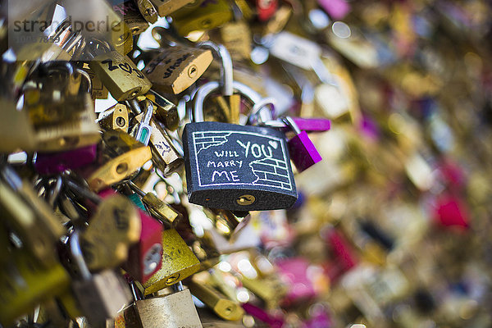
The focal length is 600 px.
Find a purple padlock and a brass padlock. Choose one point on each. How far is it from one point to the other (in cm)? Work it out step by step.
Purple padlock: at (65, 160), depth ≈ 27.6 cm
Brass padlock: at (111, 233), depth ≈ 25.8 cm
Difference in the image plane ≈ 4.0 cm
Depth difference = 27.6 - 25.8 = 1.8 cm
Straight-line distance = sqrt(difference in the image plane^2 + depth difference^2) = sqrt(4.0^2 + 1.8^2) = 4.4 cm
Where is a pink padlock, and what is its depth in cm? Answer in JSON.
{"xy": [143, 248], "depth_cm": 27.5}
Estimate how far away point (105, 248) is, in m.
0.258
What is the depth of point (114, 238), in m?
0.257
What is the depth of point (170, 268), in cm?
32.4
